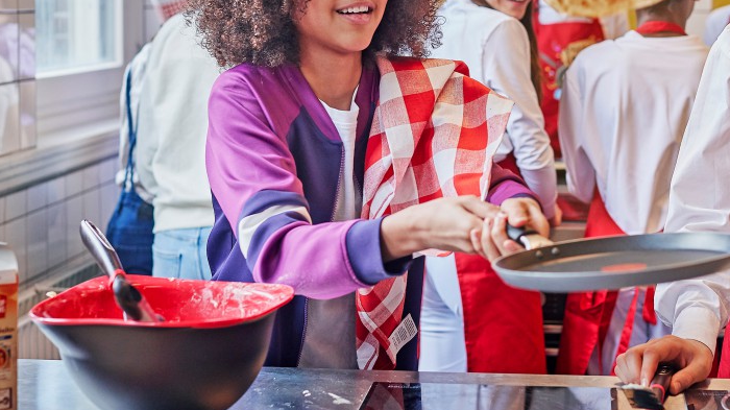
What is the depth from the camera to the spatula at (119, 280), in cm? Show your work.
Opposite edges: (80, 222), (151, 322)
Physical span across the line of sight ~ 12.2 cm
Span in the image = sqrt((151 - 80)**2 + (322 - 222)**2) = 123 px
Focal length ~ 1200 px
Distance from the camera = focal length * physical span / span in the image = 1200 * 12.2 / 123 = 119.0 cm
